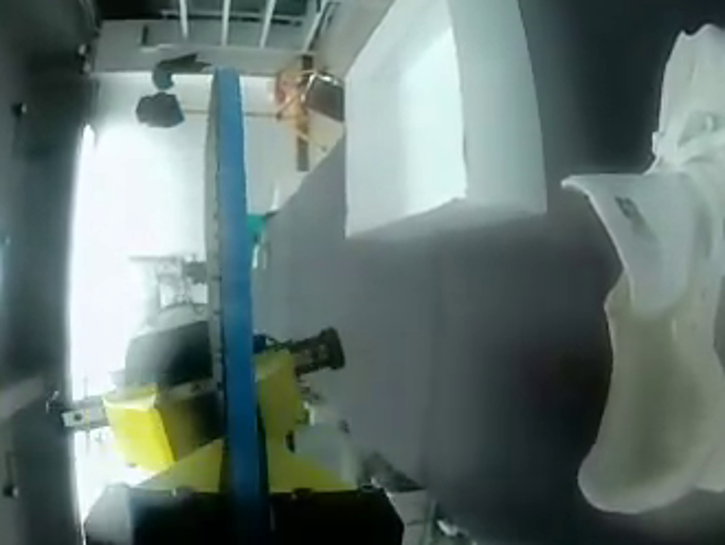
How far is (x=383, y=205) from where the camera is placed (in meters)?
0.678

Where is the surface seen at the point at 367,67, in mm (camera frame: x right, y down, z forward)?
(21, -316, 673)

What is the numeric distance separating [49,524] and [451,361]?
17.715 feet

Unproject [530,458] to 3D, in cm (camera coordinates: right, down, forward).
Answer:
(18.2, 18.6, 43.3)

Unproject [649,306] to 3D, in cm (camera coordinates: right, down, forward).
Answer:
(13.0, 1.5, 17.9)

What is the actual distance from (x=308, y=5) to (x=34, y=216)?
3.643m

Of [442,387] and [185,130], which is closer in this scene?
[442,387]

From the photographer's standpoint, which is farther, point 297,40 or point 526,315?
point 297,40

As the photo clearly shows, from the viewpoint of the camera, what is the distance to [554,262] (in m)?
0.426

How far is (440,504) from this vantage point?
59.5cm

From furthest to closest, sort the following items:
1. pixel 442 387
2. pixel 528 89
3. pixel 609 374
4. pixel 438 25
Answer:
pixel 442 387 > pixel 438 25 > pixel 528 89 > pixel 609 374

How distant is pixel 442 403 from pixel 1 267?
452.9 centimetres

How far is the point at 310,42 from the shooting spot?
15.075ft

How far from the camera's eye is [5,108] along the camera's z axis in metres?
3.210

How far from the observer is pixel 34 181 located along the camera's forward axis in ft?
12.487

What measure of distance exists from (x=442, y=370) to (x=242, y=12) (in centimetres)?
486.9

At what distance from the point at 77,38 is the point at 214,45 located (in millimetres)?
1578

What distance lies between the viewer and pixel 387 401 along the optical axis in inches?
32.15

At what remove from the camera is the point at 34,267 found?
12.507 feet

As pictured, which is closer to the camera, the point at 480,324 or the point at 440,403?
the point at 480,324

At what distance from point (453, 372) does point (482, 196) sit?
0.280 meters

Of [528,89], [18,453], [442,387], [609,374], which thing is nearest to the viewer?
[609,374]

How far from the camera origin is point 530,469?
16.87 inches
